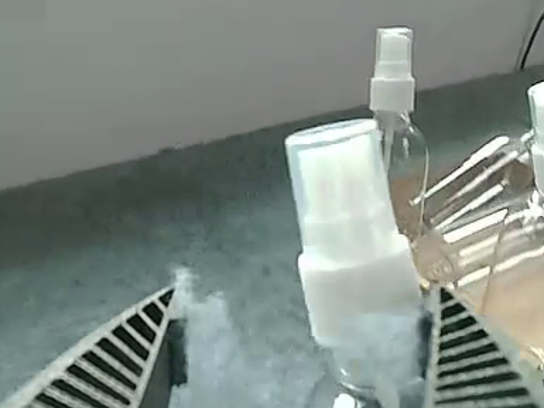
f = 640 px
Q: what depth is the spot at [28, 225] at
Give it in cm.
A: Close to 43.3 cm.
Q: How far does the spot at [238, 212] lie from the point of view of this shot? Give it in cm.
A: Its depth is about 44.5 cm.
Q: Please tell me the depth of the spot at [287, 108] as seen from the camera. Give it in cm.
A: Looks like 56.8 cm.
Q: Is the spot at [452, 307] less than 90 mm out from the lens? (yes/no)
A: No
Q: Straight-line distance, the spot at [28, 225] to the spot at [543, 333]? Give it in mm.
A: Around 326 mm.
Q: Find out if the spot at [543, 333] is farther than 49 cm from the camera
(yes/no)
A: No
